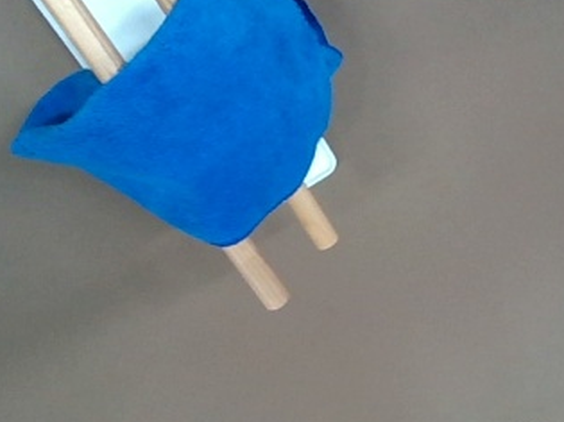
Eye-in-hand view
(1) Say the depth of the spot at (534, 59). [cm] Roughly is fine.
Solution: 50 centimetres
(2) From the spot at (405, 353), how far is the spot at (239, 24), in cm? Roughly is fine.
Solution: 33 centimetres
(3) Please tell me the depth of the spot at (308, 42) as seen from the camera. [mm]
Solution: 402 millimetres
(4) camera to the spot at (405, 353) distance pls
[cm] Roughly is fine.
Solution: 58 centimetres
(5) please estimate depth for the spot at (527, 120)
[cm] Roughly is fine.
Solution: 51 centimetres
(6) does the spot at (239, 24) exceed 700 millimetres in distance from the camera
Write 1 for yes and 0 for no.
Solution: 0
